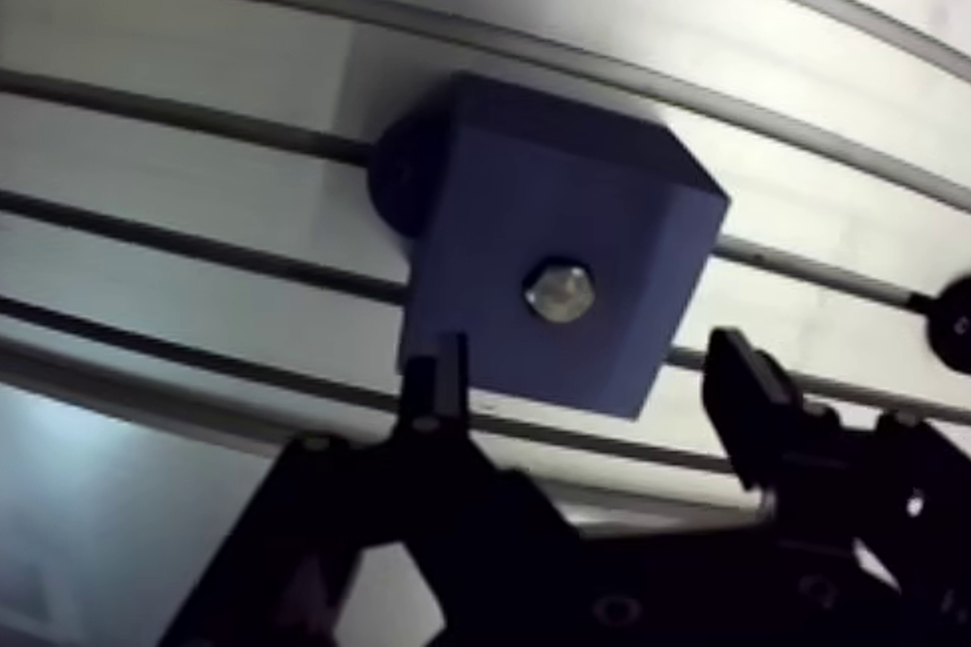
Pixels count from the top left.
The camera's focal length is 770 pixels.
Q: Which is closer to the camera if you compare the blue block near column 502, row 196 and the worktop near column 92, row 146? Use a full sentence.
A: Looking at the blue block near column 502, row 196 and the worktop near column 92, row 146, the camera sits closer to the blue block.
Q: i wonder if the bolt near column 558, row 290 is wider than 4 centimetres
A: No
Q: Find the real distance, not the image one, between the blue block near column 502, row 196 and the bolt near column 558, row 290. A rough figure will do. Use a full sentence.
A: The distance from the blue block near column 502, row 196 to the bolt near column 558, row 290 is 3 centimetres.
